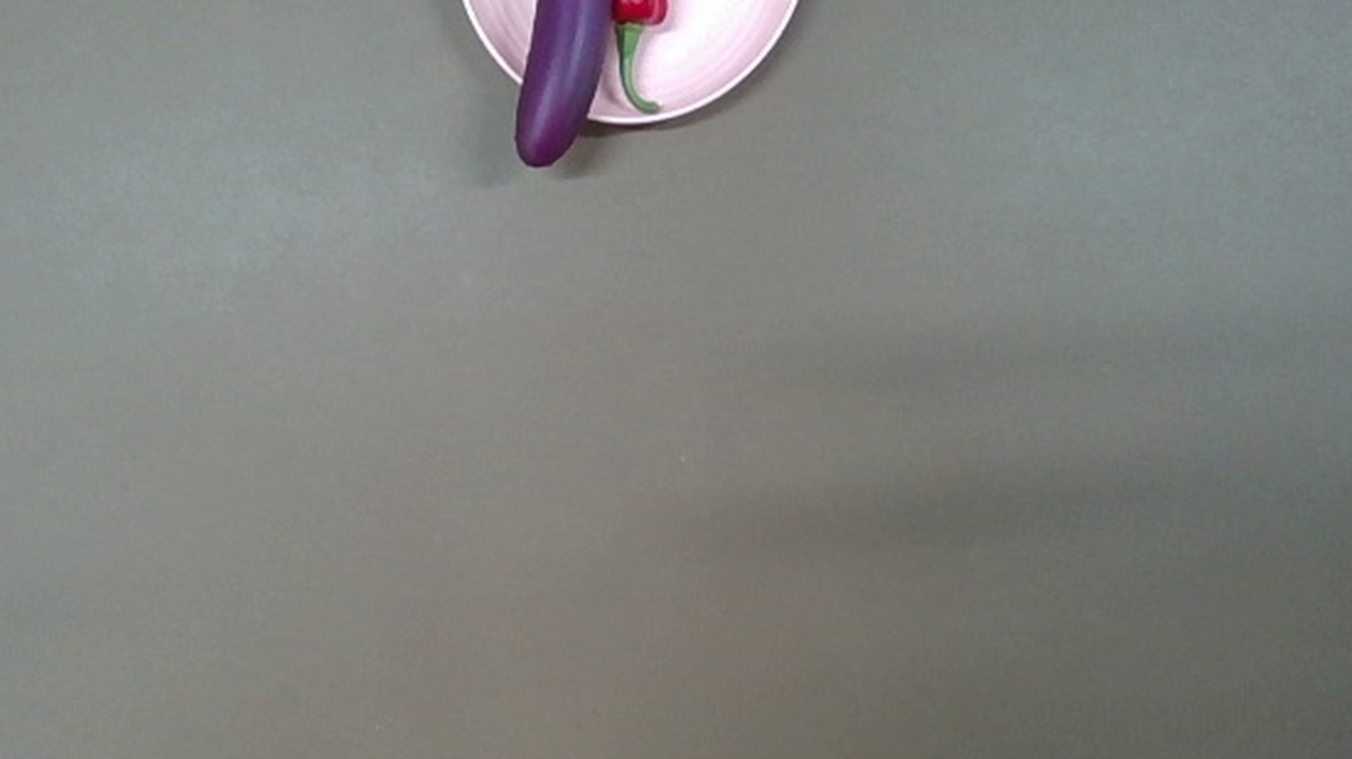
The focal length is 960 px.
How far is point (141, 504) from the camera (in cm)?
63.3
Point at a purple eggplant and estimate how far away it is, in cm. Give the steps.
Location: (573, 25)
Opposite edges: (534, 25), (610, 33)
Size in pixels = sqrt((610 - 534)^2 + (33 - 25)^2) = 76 px
Actual size: about 4.1 cm
Distance = focal length * actual size / size in pixels = 960 * 4.1 / 76 = 51.8 cm
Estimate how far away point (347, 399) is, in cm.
61.2
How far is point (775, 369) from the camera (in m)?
0.599
